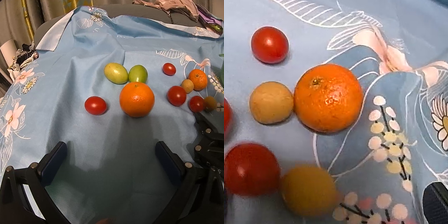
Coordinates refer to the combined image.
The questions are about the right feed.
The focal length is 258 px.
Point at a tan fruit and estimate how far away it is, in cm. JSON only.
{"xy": [271, 102], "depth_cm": 14.0}
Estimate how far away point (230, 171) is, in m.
0.106
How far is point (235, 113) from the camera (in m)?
0.148
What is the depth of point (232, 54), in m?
0.179
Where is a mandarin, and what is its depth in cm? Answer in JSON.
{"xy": [329, 97], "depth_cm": 14.3}
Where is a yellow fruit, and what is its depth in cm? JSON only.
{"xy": [309, 190], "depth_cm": 11.2}
